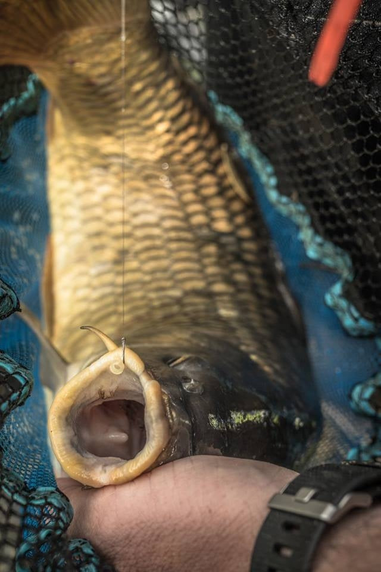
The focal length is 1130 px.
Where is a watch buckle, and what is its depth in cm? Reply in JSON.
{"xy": [319, 507], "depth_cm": 30.5}
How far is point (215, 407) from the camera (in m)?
0.387
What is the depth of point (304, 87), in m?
0.438
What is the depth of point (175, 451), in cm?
35.3
